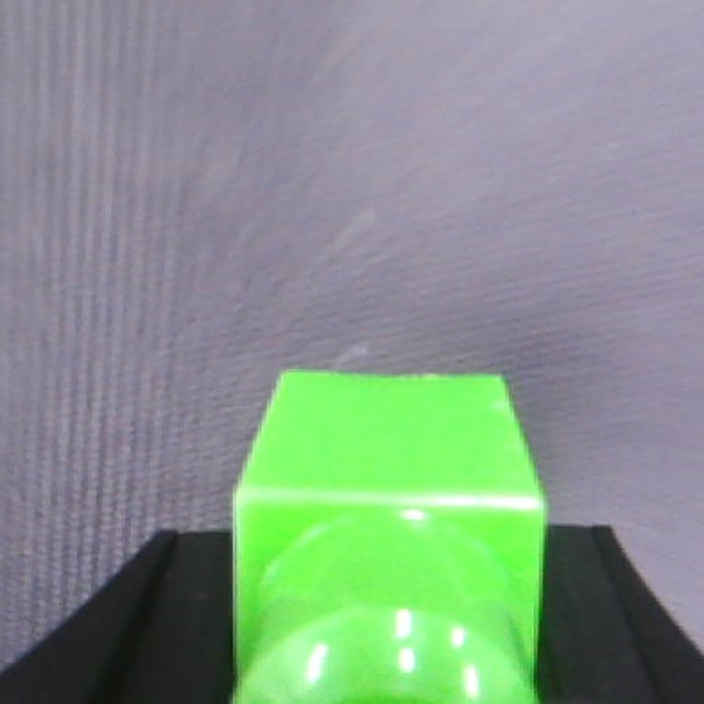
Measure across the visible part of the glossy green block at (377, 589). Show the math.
Actual size ≈ 3.0 cm
Edge pixels: (234, 585), (539, 594)
Size in the image = √((539 - 234)² + (594 - 585)²) = 305 px
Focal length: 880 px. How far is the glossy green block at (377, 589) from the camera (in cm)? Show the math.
Depth = focal length · actual size / size in the image = 880 · 3.0 / 305 = 8.7 cm
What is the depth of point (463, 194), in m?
0.14
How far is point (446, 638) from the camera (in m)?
0.08
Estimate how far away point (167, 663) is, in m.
0.08
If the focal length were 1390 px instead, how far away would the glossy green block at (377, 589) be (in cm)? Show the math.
Depth = focal length · actual size / size in the image = 1390 · 3.0 / 305 = 13.7 cm
